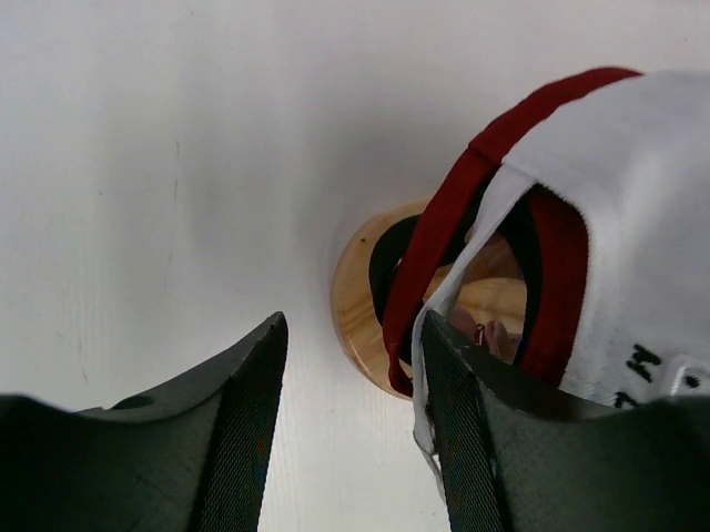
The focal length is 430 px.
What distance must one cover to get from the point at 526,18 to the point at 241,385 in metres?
0.41

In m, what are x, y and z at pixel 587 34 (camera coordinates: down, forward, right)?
(-0.214, 0.391, 0.208)

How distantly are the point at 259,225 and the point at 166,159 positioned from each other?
7.1 cm

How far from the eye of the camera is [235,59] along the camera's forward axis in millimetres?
291

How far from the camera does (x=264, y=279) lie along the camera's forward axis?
297mm

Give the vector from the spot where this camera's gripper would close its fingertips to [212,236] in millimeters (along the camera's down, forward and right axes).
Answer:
(-40, 137, -95)

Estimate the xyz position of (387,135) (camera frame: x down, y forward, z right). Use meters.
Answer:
(-0.101, 0.325, 0.022)

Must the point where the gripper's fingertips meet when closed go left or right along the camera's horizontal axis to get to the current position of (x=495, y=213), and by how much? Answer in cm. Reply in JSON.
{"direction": "right", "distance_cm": 4.2}

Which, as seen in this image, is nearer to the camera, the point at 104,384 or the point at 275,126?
the point at 104,384

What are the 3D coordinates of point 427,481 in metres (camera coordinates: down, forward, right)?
(0.166, 0.338, 0.054)

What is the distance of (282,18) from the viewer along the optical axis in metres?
0.30

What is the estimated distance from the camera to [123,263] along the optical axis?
0.27 metres

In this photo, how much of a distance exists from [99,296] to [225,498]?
23.1 centimetres

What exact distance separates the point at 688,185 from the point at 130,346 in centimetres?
28.8

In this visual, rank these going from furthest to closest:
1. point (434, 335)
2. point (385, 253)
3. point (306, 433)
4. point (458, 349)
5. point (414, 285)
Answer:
point (306, 433)
point (385, 253)
point (414, 285)
point (434, 335)
point (458, 349)

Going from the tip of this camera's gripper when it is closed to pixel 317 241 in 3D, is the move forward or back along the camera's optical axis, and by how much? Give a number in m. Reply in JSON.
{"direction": "forward", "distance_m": 0.159}

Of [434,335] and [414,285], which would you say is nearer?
[434,335]

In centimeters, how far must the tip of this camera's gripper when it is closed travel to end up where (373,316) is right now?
15.5

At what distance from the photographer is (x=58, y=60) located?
0.26 metres

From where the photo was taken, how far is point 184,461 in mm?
62

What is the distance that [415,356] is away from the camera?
0.502 feet

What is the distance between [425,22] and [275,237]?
0.679 ft

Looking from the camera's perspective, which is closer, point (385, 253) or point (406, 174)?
point (385, 253)

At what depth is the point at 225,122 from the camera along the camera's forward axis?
0.948ft

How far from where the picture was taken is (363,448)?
0.32 metres

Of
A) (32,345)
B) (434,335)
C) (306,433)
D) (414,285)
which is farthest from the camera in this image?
(306,433)

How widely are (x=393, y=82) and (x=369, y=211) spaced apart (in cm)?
10.1
